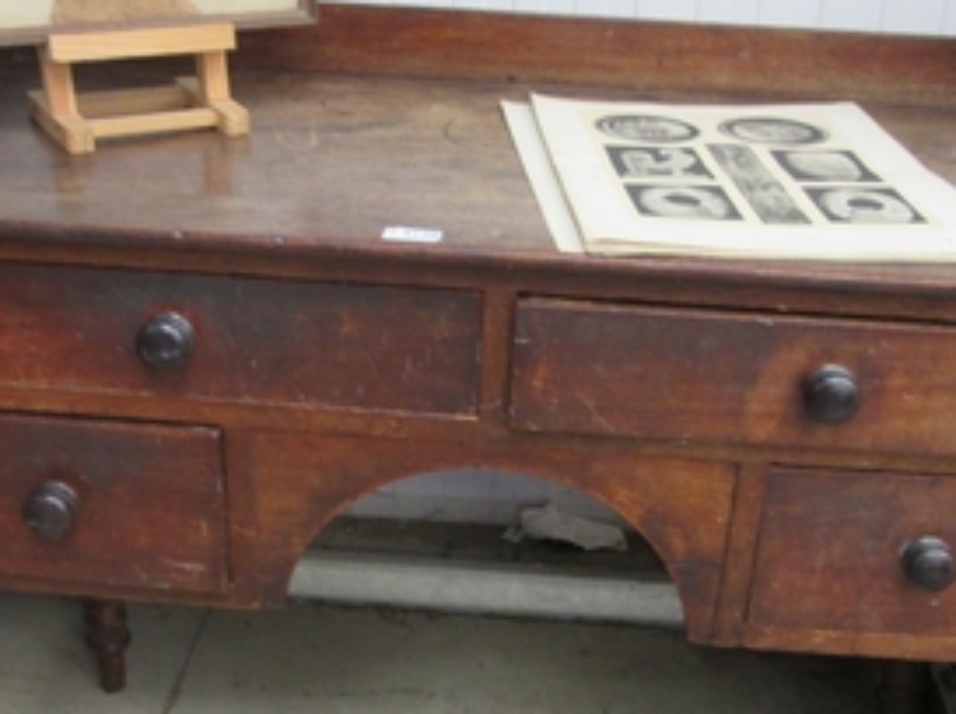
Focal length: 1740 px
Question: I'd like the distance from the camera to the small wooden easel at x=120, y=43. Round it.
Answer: It's about 56 inches away.

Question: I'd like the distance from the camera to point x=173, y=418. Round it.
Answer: It's about 53 inches away.

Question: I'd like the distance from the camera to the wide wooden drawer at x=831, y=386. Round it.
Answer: It's about 50 inches away.

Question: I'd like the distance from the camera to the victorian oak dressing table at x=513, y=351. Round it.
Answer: It's about 51 inches away.

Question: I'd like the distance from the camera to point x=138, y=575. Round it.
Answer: It's about 55 inches away.

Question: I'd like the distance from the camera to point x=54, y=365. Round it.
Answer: It's about 52 inches away.

